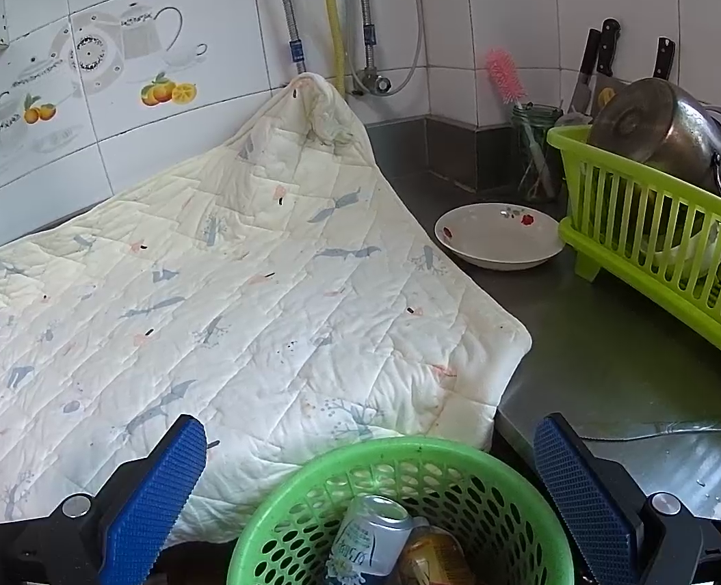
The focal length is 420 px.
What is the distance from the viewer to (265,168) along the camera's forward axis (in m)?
0.625

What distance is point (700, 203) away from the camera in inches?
11.06

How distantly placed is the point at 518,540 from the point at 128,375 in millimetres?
442

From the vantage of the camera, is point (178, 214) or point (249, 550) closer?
point (249, 550)

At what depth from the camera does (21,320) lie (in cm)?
55.8

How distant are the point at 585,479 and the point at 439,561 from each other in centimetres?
32.6

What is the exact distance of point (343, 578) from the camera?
1.090 ft

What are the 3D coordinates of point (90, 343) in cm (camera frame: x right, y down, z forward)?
(-36.5, 6.7, 48.2)

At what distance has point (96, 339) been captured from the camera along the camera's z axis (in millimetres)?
488

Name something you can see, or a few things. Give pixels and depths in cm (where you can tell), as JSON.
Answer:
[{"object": "pale drink can", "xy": [369, 541], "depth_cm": 33.4}, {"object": "steel counter", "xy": [608, 363], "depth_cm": 36.6}, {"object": "white dish", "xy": [499, 244], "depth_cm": 57.0}, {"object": "lime dish rack", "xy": [711, 261], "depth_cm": 30.2}, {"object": "cream mat", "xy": [232, 309], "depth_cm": 50.7}, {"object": "round green mesh basket", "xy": [533, 527]}]

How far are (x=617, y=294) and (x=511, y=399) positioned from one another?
22.7 centimetres

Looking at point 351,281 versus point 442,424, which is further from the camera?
point 351,281

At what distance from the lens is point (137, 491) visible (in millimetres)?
76

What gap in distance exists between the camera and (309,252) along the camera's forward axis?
59.8 cm

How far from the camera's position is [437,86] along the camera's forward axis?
2.517 ft

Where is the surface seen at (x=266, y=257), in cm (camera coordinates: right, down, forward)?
(-13.8, -5.1, 60.9)

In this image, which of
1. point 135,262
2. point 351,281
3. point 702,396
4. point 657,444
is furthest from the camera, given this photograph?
point 135,262

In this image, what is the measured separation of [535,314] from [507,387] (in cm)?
11.8
